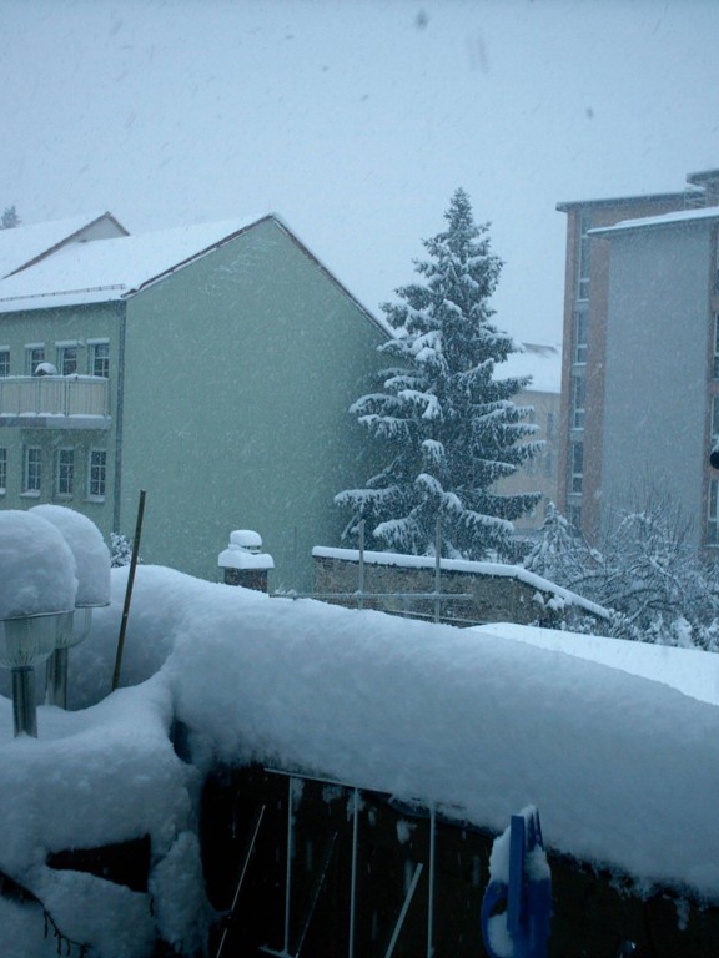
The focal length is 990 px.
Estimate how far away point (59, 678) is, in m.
2.680
